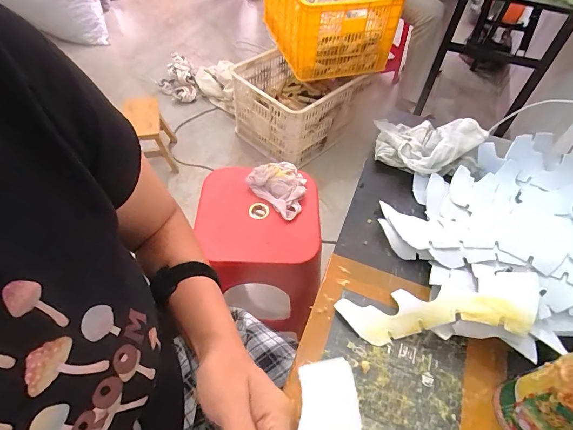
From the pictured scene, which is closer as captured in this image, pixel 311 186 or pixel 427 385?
pixel 427 385

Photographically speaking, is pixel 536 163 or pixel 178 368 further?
pixel 536 163

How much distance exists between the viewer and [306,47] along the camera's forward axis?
4.508 feet

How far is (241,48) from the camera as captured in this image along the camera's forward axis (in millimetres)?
2208

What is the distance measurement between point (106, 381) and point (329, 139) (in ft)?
4.775

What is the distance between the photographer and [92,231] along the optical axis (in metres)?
0.233

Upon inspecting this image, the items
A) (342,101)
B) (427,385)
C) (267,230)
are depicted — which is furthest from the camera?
(342,101)

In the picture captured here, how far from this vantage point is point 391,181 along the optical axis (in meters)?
0.550

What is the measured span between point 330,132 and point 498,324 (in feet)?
4.240

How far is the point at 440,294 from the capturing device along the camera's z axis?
1.251ft

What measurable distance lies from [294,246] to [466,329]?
0.459 meters

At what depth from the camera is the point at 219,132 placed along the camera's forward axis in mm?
1752

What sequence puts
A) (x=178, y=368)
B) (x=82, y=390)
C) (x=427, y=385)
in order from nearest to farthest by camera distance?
(x=82, y=390) → (x=427, y=385) → (x=178, y=368)

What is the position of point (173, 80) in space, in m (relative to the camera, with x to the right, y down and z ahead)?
(-0.593, -0.710, 1.828)

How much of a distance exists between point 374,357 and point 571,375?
0.162 m

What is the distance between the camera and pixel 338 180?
157.3cm

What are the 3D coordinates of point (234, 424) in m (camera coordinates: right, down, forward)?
(-0.033, 0.134, 0.222)

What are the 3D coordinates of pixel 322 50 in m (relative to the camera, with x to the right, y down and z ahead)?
(0.143, -0.646, 1.364)

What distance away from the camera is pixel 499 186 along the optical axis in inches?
19.30

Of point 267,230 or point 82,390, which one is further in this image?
point 267,230

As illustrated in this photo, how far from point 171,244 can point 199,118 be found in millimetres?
1556

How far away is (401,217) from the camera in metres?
0.481

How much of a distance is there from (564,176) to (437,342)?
11.75 inches
